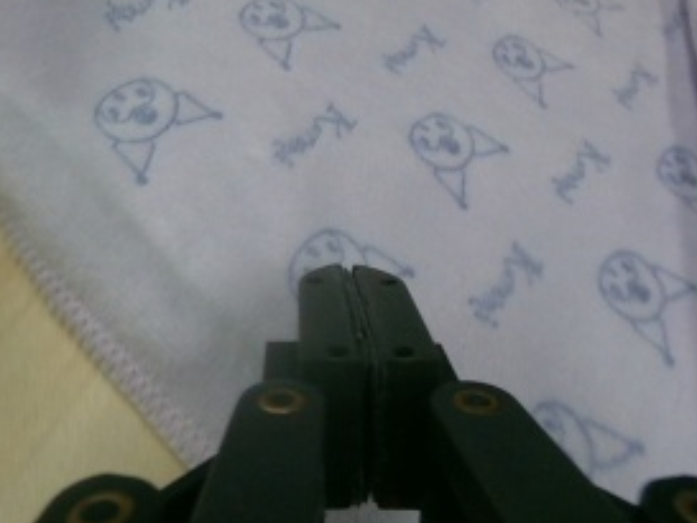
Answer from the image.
Q: Out of the printed fabric @ (517, 164) and the spot at pixel (670, 118), which one is the farther away? Answer in a sentence.
A: The more distant is the spot at pixel (670, 118).
Q: Please tell me the depth of the spot at pixel (72, 187) as seen from the camera. Answer in a sentence.
A: The spot at pixel (72, 187) sits about 10.5 cm away.
Q: How far into the scene is the spot at pixel (647, 223), counting from the camera? Answer in a sentence.
A: Its depth is about 17.4 cm.
Q: Measure the straight-line distance from the spot at pixel (16, 34) to the printed fabric @ (517, 164). Tell me briefly.
A: Just about 13.7 cm.
Q: Any idea how far the spot at pixel (174, 192) is from the spot at pixel (647, 223)? Answer in a sentence.
A: It comes to 13.8 cm.
Q: What's the depth of the spot at pixel (174, 192) in this frame? Tell me briefly.
A: 11.3 cm from the camera.
Q: I'm trying to tell which is farther from the camera, the spot at pixel (16, 34) or the spot at pixel (657, 299). Tell me briefly.
A: The spot at pixel (657, 299).
